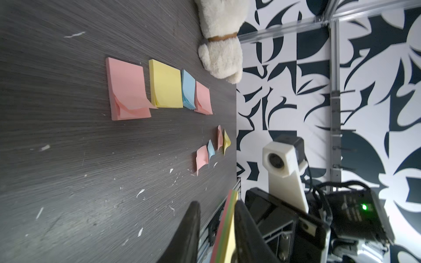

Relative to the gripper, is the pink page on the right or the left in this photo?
Left
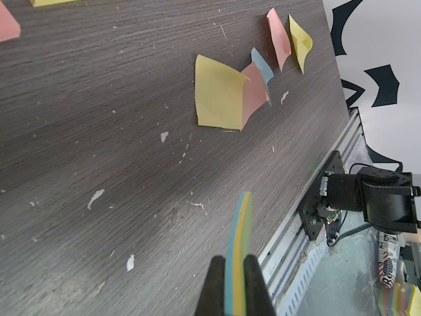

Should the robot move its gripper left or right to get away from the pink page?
Left
